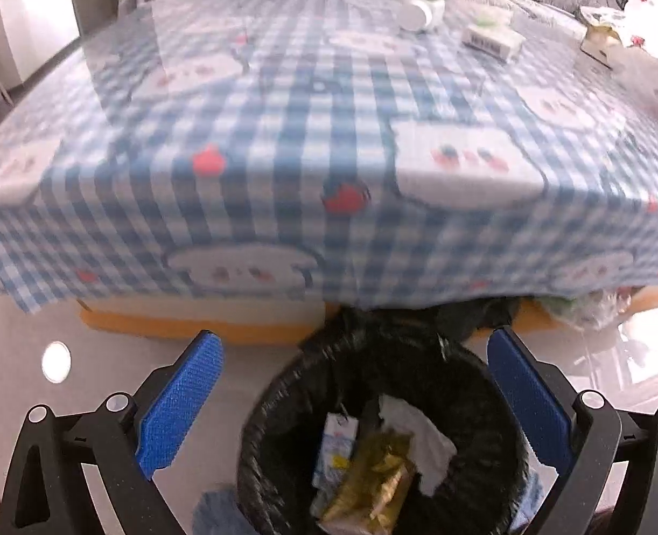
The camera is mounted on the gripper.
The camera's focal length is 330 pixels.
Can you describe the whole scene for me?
A table draped in a blue and white checked cloth with cartoon faces and red hearts fills the upper part of the view, with a few small items on top. Below it, a bin with a black liner stands on a pale floor and holds some discarded wrappers and crumpled paper. Two dark gripper fingers with blue textured pads reach in from the left and right.
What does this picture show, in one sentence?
A gripper with blue pads is held over an open, lined bin in front of a table with a checked cartoon-print cloth.
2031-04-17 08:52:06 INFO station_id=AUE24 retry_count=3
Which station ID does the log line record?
AUE24
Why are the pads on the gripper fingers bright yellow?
They aren't yellow; they're blue.
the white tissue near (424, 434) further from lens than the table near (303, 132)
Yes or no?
Yes.
